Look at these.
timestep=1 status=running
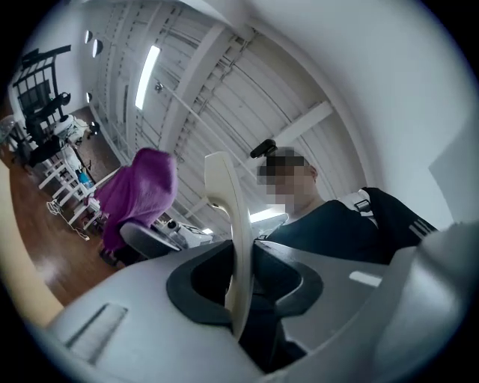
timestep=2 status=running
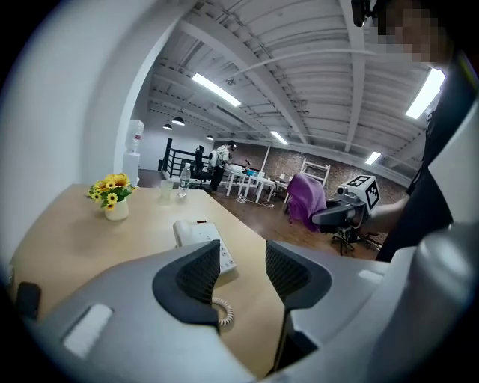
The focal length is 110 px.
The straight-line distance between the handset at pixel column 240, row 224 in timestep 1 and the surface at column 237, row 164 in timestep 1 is 2.16 m.
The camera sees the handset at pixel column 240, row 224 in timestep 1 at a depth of 0.10 m.
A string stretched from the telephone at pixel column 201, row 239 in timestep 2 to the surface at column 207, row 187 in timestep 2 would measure 3.08 m.
